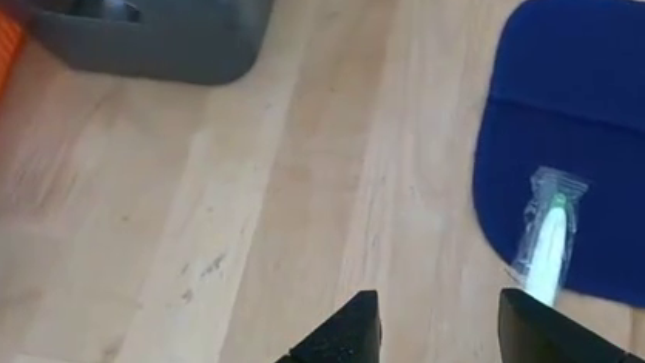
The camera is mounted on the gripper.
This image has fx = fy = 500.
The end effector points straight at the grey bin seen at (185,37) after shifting 0.111 m left and 0.056 m up.
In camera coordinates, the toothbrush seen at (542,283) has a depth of 0.232 m.
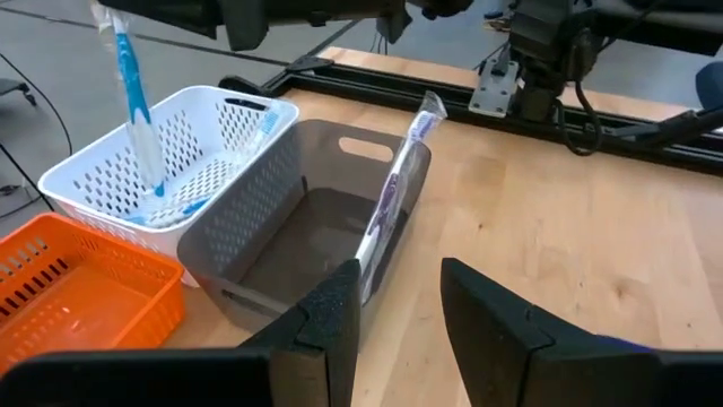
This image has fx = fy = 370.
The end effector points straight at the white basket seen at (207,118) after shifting 0.190 m left and 0.009 m up.
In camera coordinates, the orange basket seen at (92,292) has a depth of 0.305 m.
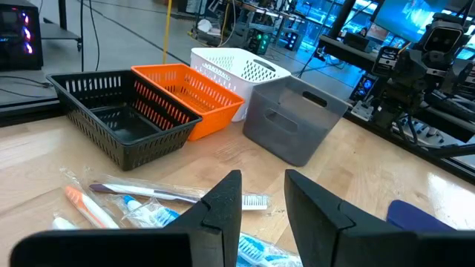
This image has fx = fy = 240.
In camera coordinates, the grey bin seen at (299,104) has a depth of 0.525 m.
